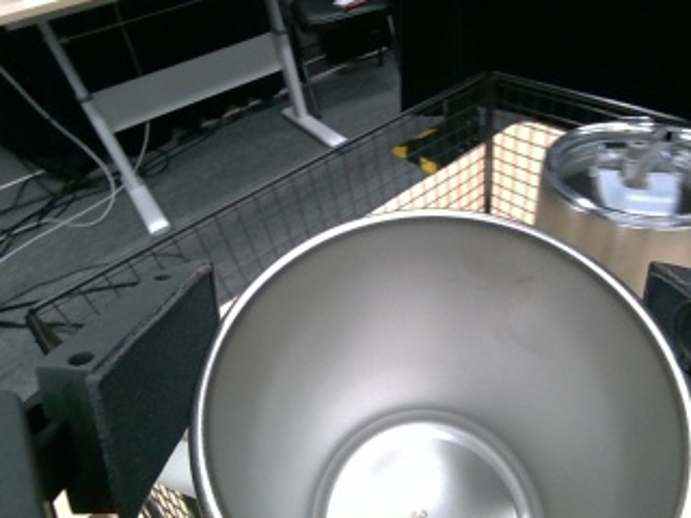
what depth is point (22, 160) at
Answer in mm. Reply in plain English. Answer: Approximately 1840 millimeters.
Report the depth value at point (646, 29). Answer in mm. Reply in plain English. Answer: About 815 millimeters from the camera.
How far is point (556, 197) from point (370, 72)? Answer in mm. Reply in plain English. Answer: It's about 2387 millimeters.
Would you say point (556, 197) or point (512, 46) is farther from the camera? Reply in plain English. Answer: Point (512, 46) is the farther one.
Camera-to-point (532, 415) range? Answer in mm. Reply in plain English. Answer: The depth is 97 millimeters.
When you look at this picture and think about how far things are from the camera, which would you say is nearer, point (29, 169) or point (370, 72)? Reply in plain English. Answer: The closer one is point (29, 169).
Now find how far point (512, 46) is from point (532, 415). Answer in mm. Reply in plain English. Answer: 1199 millimeters or so.
